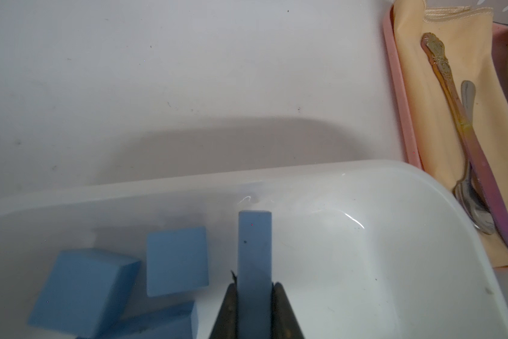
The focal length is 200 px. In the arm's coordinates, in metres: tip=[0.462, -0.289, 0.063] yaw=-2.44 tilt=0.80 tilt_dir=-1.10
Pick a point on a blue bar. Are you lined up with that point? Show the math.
Blue bar: at (254, 244)
Spot straight below the gripper: (254, 292)
Error right in the image ≈ -0.004 m
Error up in the image ≈ 0.020 m
Image right, in the arm's axes = (cos(yaw), sin(yaw)) = (cos(-2.44), sin(-2.44)) = (-0.764, -0.645)
Image up, in the arm's axes = (-sin(yaw), cos(yaw)) = (0.645, -0.764)
Move = error right · image right + error up · image up = -0.004 · (-0.764, -0.645) + 0.020 · (0.645, -0.764) = (0.016, -0.013) m
New position = tip + move = (0.462, -0.289) + (0.016, -0.013) = (0.478, -0.302) m
Distance to move = √(0.016² + (-0.013)²) = 0.021 m
Lined up (within 0.02 m)? 0.021 ≥ 0.02, so no
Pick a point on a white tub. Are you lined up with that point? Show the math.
White tub: at (373, 175)
Spot straight below the gripper: (254, 292)
Error right in the image ≈ 0.065 m
Error up in the image ≈ 0.054 m
Image right, in the arm's axes = (cos(yaw), sin(yaw)) = (cos(-2.44), sin(-2.44)) = (-0.764, -0.645)
Image up, in the arm's axes = (-sin(yaw), cos(yaw)) = (0.645, -0.764)
Move = error right · image right + error up · image up = 0.065 · (-0.764, -0.645) + 0.054 · (0.645, -0.764) = (-0.015, -0.083) m
New position = tip + move = (0.462, -0.289) + (-0.015, -0.083) = (0.447, -0.372) m
Distance to move = √((-0.015)² + (-0.083)²) = 0.084 m
Lined up (within 0.02 m)? 0.084 ≥ 0.02, so no
